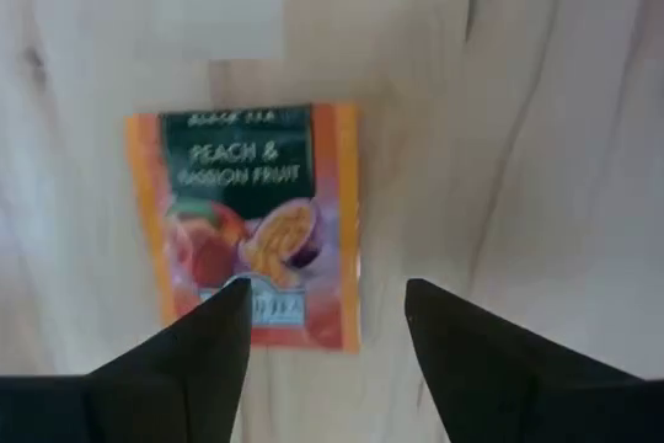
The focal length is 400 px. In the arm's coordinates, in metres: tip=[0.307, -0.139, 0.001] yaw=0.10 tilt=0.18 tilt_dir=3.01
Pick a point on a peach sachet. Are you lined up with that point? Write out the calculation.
Peach sachet: at (242, 218)
Spot straight below the gripper: (330, 283)
Error right in the picture ≈ -0.024 m
Error up in the picture ≈ 0.019 m
Picture right, in the arm's axes = (cos(yaw), sin(yaw)) = (cos(0.10), sin(0.10)) = (0.995, 0.100)
Picture up, in the arm's axes = (-sin(yaw), cos(yaw)) = (-0.100, 0.995)
Move = error right * picture right + error up * picture up = -0.024 * (0.995, 0.100) + 0.019 * (-0.100, 0.995) = (-0.026, 0.017) m
Goal = tip + move = (0.307, -0.139) + (-0.026, 0.017) = (0.281, -0.122) m
Length of the move = sqrt((-0.026)^2 + 0.017^2) = 0.031 m
Lined up (within 0.02 m)? 0.031 >= 0.02, so no
